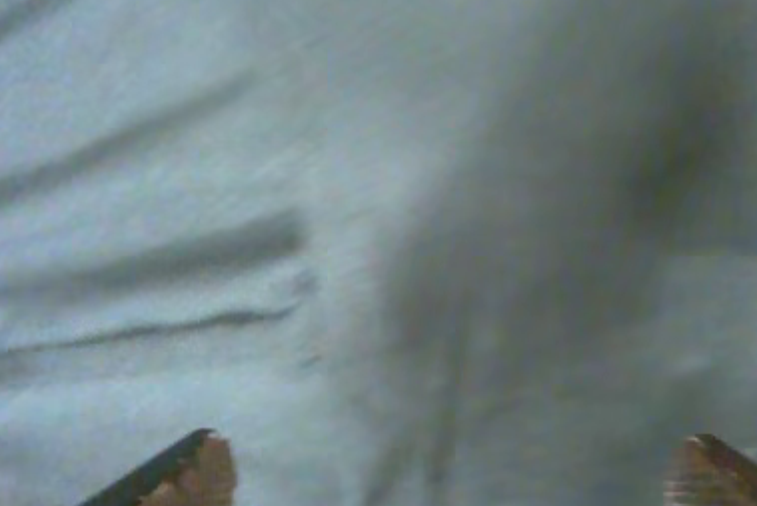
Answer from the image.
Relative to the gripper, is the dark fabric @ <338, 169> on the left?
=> yes
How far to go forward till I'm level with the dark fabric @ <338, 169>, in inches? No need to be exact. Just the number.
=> 4
